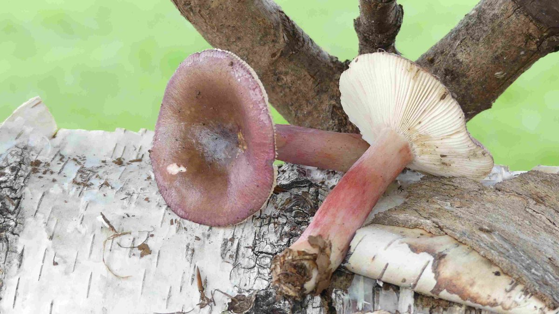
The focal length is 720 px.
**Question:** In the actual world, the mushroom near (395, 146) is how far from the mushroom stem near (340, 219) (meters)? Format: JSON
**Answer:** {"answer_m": 0.043}

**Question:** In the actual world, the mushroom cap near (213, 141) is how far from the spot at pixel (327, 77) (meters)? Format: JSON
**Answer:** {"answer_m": 0.074}

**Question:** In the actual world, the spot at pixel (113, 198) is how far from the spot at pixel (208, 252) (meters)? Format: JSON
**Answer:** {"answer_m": 0.049}

